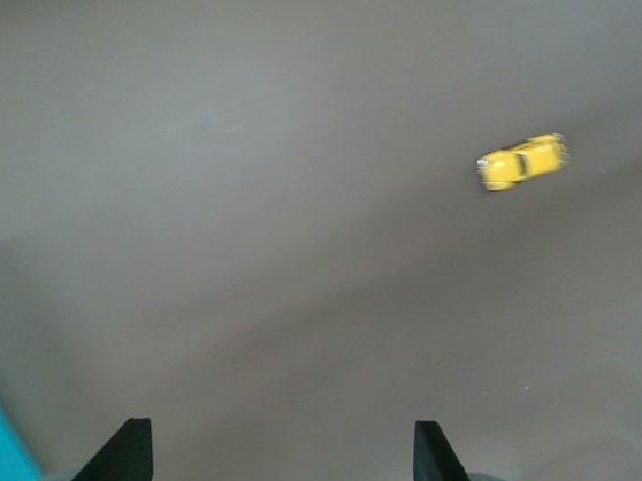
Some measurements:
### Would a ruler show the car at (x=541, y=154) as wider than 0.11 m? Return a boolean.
False

